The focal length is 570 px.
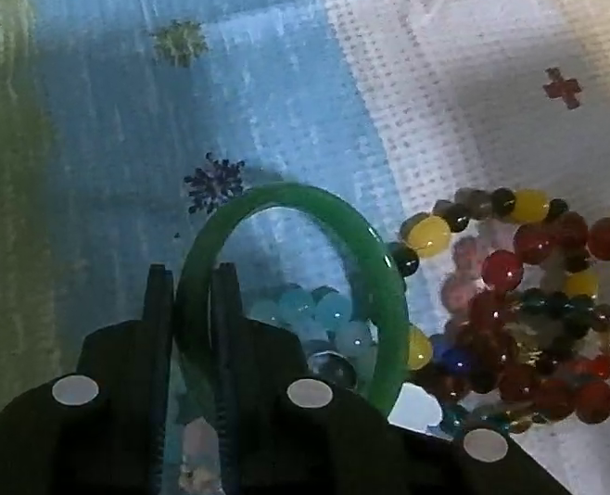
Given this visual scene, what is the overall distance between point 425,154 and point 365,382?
8.1cm

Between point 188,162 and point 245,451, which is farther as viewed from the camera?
point 188,162

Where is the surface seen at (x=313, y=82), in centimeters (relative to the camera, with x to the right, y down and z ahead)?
(0.4, -6.0, 20.2)

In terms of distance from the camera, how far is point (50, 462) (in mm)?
65

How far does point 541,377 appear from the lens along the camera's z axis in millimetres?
181

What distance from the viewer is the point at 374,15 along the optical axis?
0.213 m

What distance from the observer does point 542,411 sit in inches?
7.01

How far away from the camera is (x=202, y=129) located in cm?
19.5

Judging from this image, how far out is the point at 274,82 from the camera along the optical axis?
0.660ft

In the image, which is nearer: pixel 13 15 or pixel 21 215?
pixel 21 215

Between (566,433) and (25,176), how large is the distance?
0.211 meters

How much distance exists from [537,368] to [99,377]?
0.488 feet

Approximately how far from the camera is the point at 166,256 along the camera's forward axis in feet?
0.597

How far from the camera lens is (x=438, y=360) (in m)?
0.181

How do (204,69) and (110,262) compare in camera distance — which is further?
(204,69)

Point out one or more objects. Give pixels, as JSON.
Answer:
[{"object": "green bangle", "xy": [311, 225]}]

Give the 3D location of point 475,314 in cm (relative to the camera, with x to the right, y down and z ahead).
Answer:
(5.7, 2.4, 18.5)
